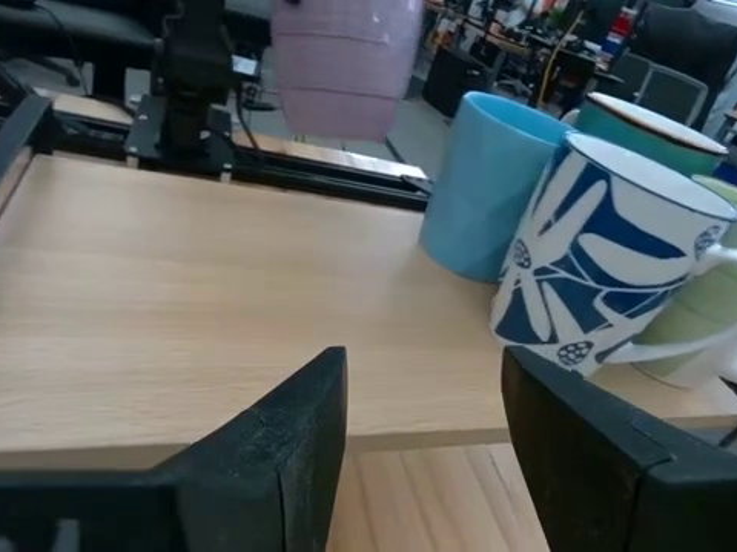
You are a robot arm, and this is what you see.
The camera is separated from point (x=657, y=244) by 20 cm.
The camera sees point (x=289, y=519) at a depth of 6 cm.
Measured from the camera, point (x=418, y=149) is 326 cm away.
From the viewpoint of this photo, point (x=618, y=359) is 25 cm away.
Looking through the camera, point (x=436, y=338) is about 26 cm away.
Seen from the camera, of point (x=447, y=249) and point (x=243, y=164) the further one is point (x=243, y=164).
